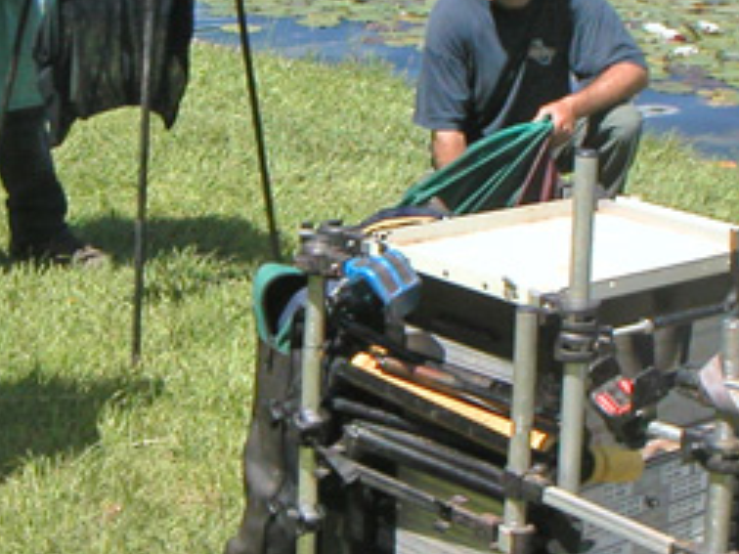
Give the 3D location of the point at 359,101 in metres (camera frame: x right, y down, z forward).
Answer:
(-0.05, -0.87, 8.96)

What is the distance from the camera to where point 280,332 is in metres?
3.60

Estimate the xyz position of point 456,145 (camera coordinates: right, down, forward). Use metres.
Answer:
(0.25, -0.39, 5.32)

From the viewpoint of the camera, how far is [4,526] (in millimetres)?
4207

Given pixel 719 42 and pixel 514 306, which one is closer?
pixel 514 306

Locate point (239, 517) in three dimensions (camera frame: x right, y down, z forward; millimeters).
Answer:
(-311, 570, 4328)

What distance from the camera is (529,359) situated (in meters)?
2.99

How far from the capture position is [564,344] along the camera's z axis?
2917mm

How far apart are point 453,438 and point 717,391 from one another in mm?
664

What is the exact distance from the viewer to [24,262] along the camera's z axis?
20.0 feet

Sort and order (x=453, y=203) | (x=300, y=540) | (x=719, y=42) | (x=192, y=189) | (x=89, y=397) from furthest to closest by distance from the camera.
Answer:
(x=719, y=42) → (x=192, y=189) → (x=89, y=397) → (x=453, y=203) → (x=300, y=540)

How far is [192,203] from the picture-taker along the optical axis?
6.86 metres

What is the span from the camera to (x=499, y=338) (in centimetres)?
323

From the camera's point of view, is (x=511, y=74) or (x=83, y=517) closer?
(x=83, y=517)

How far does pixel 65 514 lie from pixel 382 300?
4.54ft

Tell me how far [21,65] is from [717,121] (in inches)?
201

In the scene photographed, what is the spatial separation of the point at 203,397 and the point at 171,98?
1165 mm

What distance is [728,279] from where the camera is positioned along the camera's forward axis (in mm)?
3432

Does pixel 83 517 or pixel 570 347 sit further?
pixel 83 517

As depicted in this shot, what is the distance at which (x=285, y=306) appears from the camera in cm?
371

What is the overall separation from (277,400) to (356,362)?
0.83 ft

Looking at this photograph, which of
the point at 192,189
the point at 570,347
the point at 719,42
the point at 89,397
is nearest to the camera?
the point at 570,347

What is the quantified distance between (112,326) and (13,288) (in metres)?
0.50
